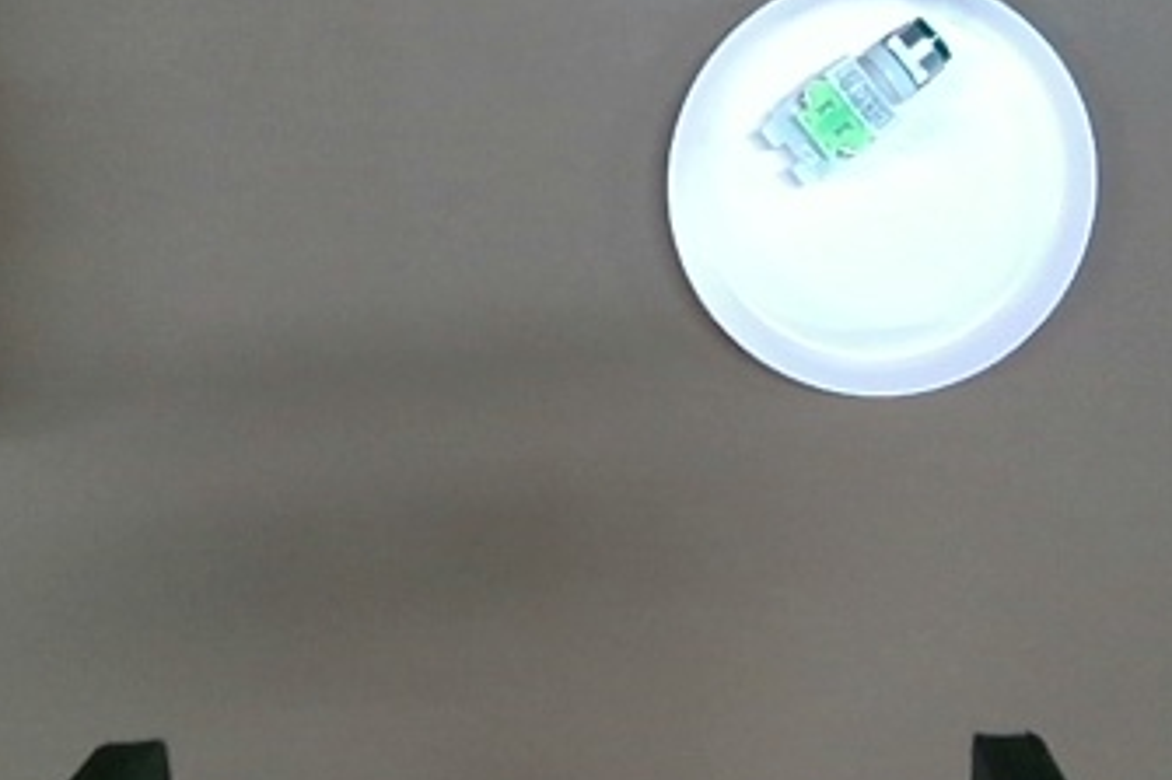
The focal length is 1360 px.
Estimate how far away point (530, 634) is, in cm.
62.9
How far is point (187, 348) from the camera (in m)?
0.62
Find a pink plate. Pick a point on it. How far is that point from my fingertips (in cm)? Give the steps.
Where the fingertips would meet: pixel (573, 764), depth ≈ 16.4 cm
Pink plate: pixel (935, 306), depth ≈ 60.2 cm
Ahead = object depth - fingertip depth = 60.2 - 16.4 = 43.8 cm
Right of the fingertips ≈ 13.2 cm
Down from the fingertips ≈ -4.4 cm
Straight-line distance = √(ahead² + right² + down²) = √(43.8² + 13.2² + (-4.4)²) = 46.0 cm
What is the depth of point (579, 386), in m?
0.61
